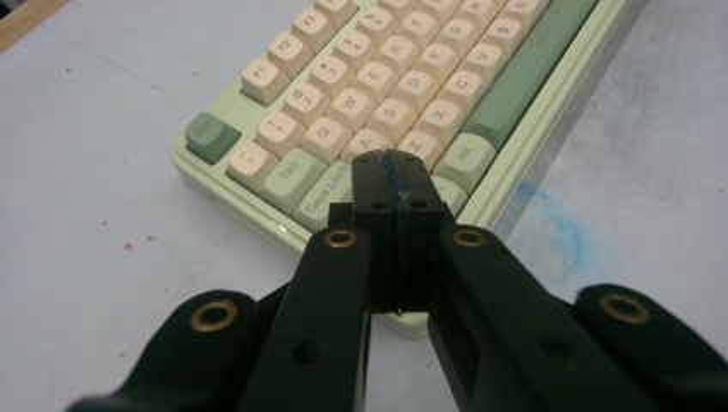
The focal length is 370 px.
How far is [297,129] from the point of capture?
0.539 ft

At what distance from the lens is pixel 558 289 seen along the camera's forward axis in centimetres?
14.7

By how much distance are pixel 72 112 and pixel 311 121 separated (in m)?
0.187

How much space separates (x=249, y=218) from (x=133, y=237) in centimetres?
7.8

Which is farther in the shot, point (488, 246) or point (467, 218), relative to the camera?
point (467, 218)

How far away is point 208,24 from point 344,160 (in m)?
0.183

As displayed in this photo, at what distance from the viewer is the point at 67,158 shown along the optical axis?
0.225m

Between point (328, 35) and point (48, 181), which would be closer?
point (328, 35)

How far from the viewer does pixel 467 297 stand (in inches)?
2.56

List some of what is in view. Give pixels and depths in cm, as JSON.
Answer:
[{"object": "keyboard", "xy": [404, 95], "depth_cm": 16.6}]

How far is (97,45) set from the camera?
27.4cm

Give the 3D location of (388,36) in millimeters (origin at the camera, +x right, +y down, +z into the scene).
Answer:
(12, -84, 184)

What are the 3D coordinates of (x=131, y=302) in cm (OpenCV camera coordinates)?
(-11.0, 4.6, 17.5)

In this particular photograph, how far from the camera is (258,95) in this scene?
17.6 cm

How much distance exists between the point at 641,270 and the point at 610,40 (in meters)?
0.127

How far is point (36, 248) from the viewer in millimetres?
198

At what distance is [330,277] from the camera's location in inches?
2.63

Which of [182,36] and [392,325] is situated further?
[182,36]
